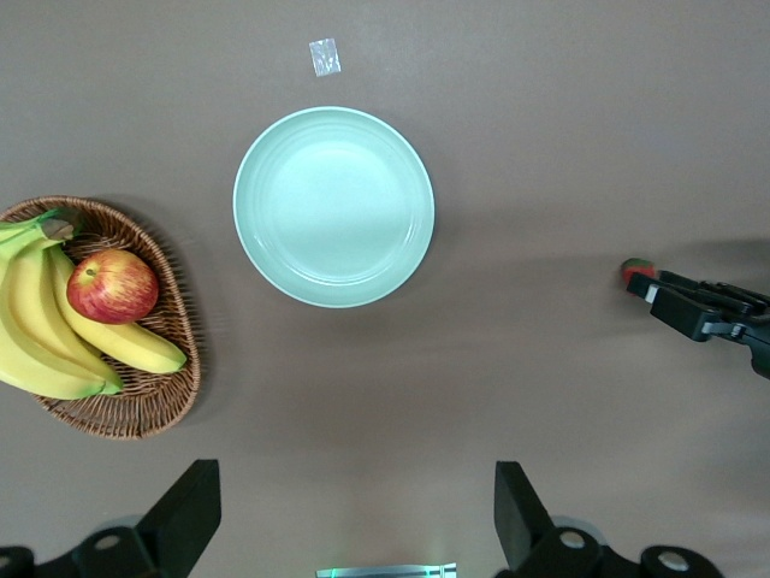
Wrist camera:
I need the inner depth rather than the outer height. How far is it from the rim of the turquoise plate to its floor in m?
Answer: 0.020
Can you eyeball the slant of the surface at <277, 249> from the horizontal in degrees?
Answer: 22
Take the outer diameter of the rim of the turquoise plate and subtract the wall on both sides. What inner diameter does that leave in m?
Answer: 0.187
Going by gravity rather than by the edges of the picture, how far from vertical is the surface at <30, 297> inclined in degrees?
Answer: 38
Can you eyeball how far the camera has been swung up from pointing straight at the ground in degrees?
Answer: 19
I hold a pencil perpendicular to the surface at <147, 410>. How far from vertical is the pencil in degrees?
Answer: 33
